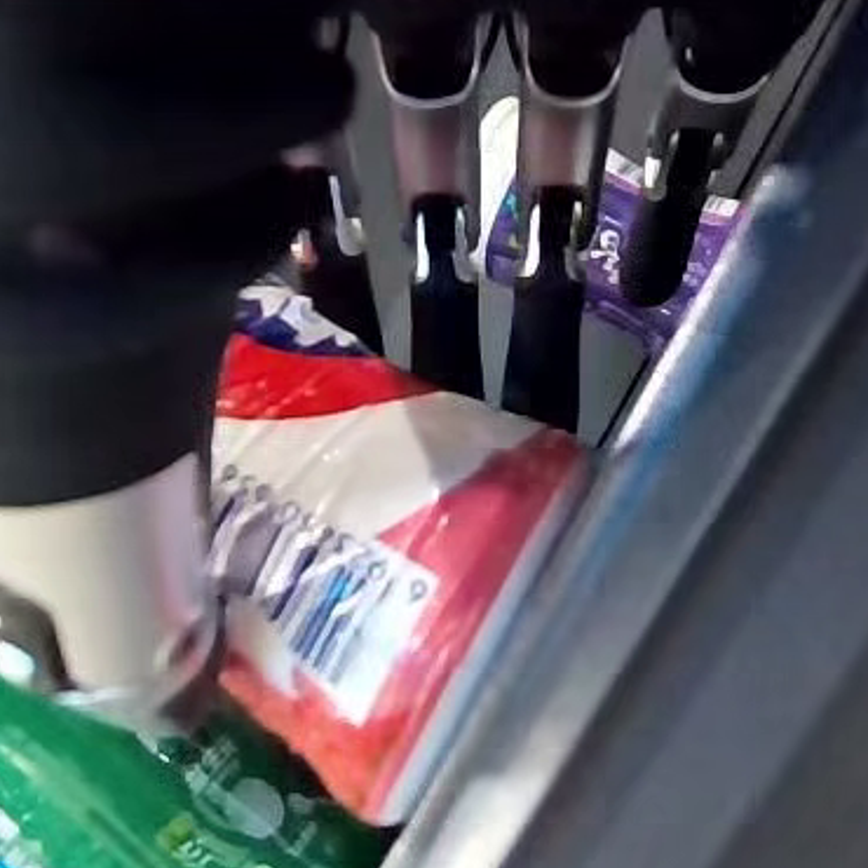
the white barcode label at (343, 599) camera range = 9.4 centimeters
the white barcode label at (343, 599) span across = 2.2 centimeters
